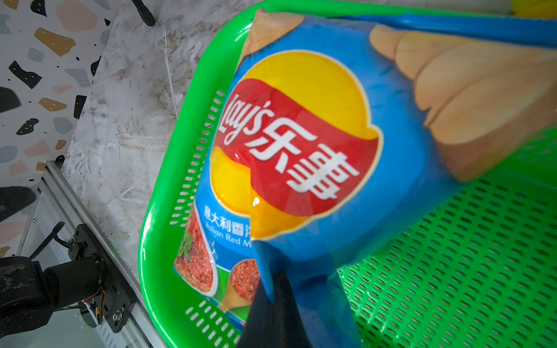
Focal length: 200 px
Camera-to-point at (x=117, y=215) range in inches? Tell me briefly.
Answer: About 13.9in from the camera.
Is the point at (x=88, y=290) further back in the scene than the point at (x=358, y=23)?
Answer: yes
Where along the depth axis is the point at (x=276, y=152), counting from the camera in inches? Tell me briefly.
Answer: Approximately 3.4in.
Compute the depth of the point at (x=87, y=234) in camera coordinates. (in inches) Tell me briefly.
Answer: Looks like 14.6in.
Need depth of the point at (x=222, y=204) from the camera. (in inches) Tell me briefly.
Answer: Around 3.7in.
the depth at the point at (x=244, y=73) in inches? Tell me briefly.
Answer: Close to 4.2in.
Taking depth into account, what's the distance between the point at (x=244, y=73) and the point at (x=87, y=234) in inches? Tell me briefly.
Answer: ~18.1in
